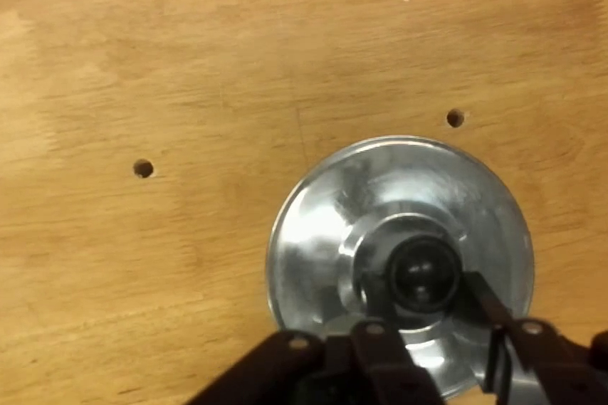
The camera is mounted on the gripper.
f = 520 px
Where along the depth axis is the silver lid at [399, 186], counting from the camera (mm)? 187
What's the camera depth reading for the black knob at [423, 261] (mm)? 171
From this photo, how wide is the black knob at [423, 261] (mm)? 24
